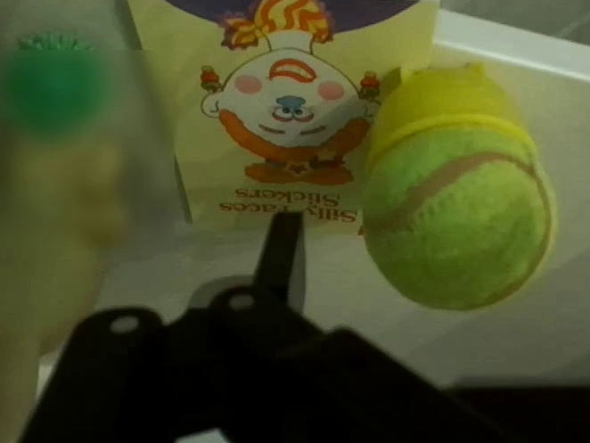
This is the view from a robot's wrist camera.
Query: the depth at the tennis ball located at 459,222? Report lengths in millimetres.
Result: Roughly 190 millimetres.
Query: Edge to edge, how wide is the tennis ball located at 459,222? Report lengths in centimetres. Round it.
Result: My estimate is 6 centimetres.
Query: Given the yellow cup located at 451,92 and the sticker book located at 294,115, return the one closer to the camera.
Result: The yellow cup is nearer.
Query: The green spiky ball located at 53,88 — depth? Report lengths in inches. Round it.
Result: Looks like 9 inches.
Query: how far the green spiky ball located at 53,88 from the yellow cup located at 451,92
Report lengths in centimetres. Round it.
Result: Around 14 centimetres.
